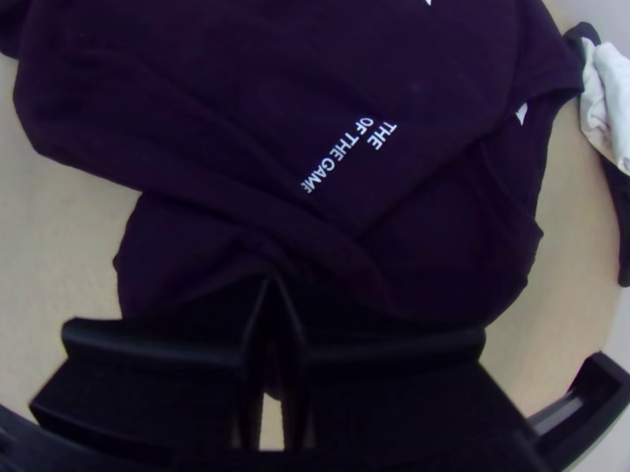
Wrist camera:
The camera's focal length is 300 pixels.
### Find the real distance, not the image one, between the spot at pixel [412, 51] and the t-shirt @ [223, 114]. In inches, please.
4.6 in

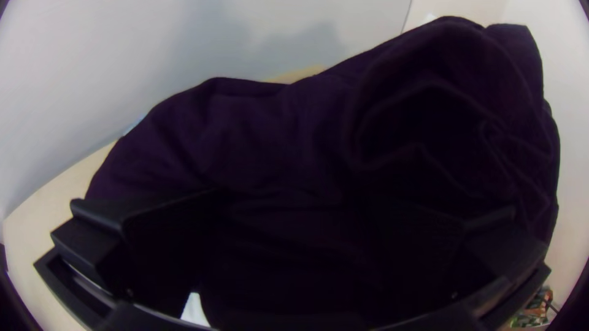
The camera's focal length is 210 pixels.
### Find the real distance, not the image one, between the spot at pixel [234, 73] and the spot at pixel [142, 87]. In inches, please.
6.4 in

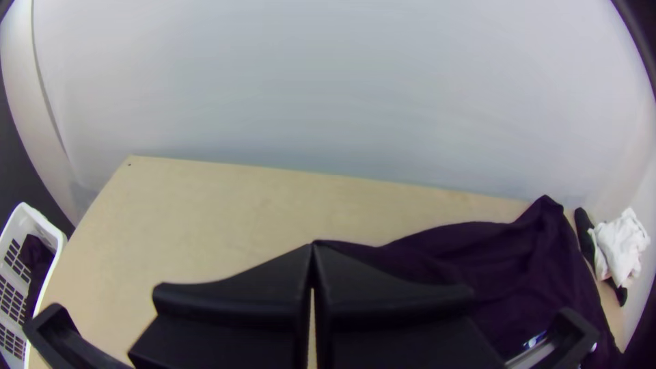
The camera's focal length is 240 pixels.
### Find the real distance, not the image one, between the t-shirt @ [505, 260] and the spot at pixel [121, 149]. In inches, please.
27.4 in

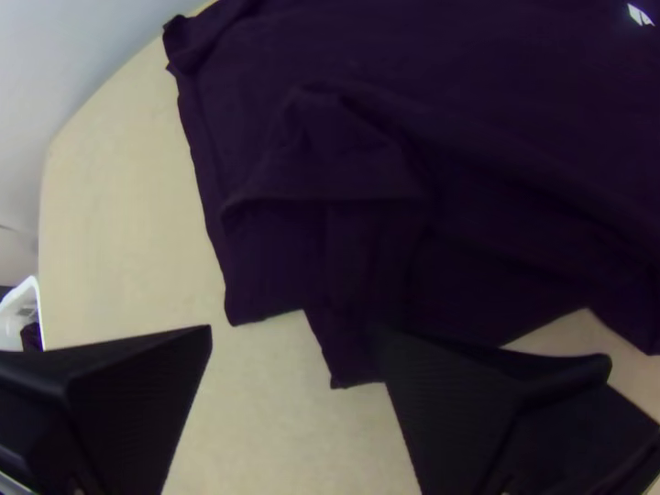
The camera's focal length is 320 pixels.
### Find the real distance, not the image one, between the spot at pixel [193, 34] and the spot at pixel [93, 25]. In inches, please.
7.3 in

